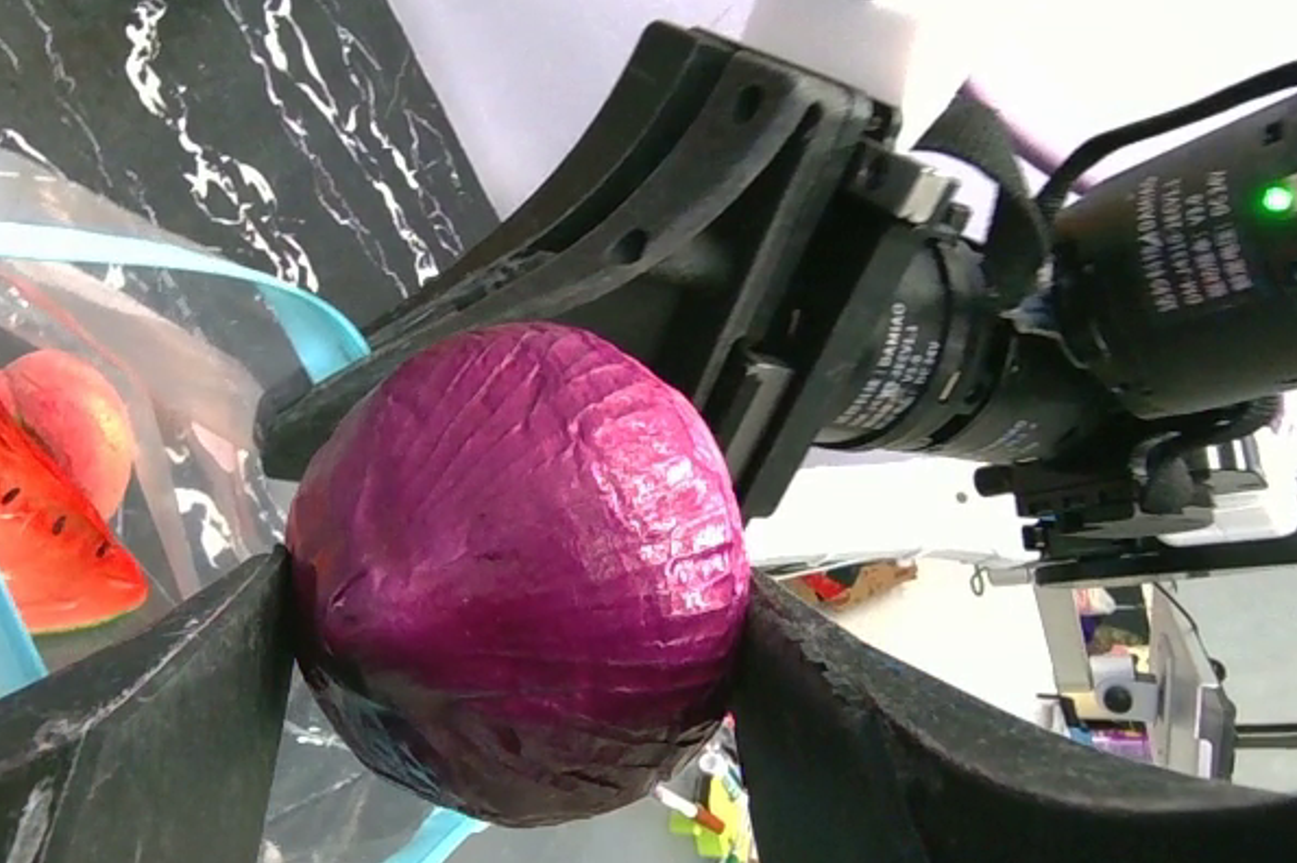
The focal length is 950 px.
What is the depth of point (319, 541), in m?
0.129
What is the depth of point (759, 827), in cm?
11.6
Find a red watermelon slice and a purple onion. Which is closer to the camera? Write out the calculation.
Red watermelon slice: at (9, 480), depth ≈ 29.2 cm
Purple onion: at (517, 558), depth ≈ 11.5 cm
Comparison: 11.5 < 29.2
Closer: purple onion
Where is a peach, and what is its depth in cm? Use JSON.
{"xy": [73, 417], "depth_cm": 32.0}
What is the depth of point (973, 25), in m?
0.175
